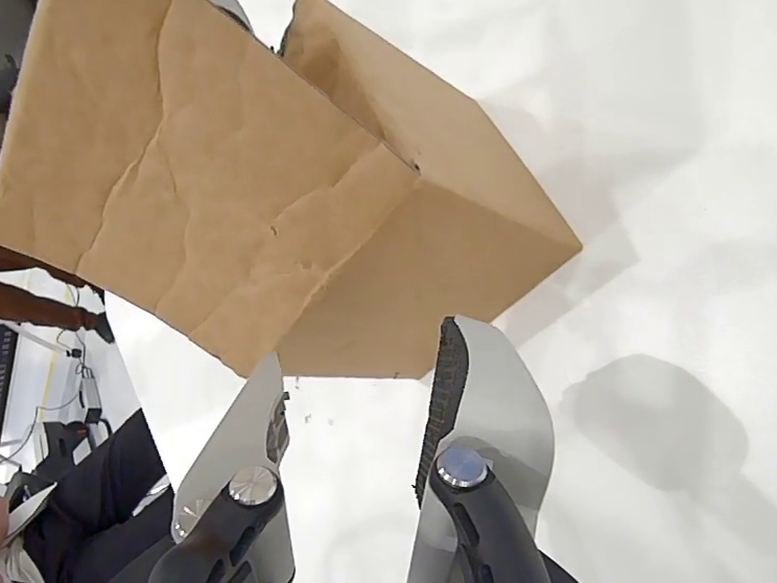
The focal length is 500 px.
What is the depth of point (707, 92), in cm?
13.0
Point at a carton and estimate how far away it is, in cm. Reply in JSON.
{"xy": [230, 171], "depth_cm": 11.5}
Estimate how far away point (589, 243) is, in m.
0.154
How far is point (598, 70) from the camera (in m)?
0.154
